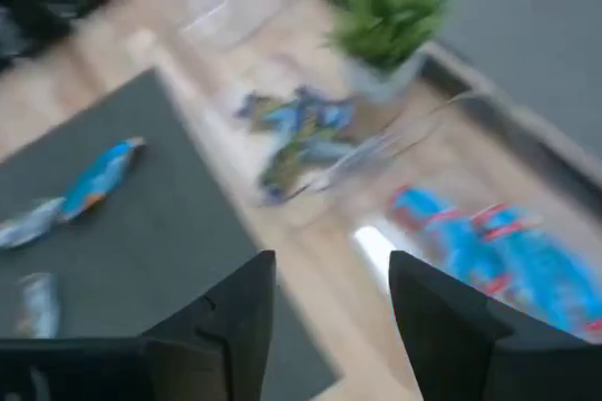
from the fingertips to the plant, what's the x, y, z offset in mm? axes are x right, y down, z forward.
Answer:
(64, -177, 215)
